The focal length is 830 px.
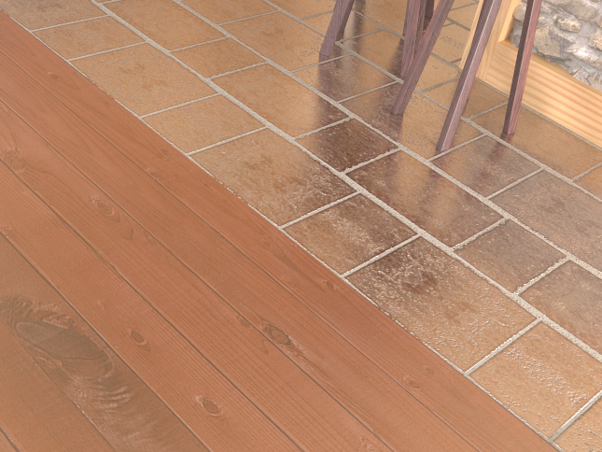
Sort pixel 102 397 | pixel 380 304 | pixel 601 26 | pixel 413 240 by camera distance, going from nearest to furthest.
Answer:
1. pixel 102 397
2. pixel 380 304
3. pixel 413 240
4. pixel 601 26

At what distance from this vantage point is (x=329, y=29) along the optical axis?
3.89 meters

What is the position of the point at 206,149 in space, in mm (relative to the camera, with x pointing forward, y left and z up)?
(3158, 358, 288)

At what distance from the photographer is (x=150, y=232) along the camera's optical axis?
8.92 ft

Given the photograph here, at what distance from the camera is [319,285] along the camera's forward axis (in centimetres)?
264

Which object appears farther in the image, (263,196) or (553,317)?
(263,196)

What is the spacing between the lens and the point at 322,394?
7.49ft

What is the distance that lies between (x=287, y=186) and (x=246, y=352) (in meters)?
0.86

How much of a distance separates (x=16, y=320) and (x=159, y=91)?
141 cm

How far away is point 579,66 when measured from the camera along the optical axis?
147 inches

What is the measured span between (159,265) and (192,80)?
1.22 m

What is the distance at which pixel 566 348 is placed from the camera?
2.59 metres

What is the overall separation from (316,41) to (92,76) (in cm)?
116

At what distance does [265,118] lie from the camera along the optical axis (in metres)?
3.41

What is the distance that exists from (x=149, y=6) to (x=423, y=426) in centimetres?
267

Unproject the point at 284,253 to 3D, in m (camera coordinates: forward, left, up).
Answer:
(2.74, 0.06, -0.09)

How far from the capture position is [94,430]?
207cm

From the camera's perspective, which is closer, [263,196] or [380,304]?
[380,304]

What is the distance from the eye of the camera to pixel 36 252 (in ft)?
8.38

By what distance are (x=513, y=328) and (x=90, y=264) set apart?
135cm

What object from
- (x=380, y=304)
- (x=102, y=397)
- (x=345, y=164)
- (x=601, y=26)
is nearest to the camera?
(x=102, y=397)

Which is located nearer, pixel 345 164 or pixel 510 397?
pixel 510 397

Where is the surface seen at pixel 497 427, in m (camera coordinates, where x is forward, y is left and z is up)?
(2.29, -0.55, -0.56)
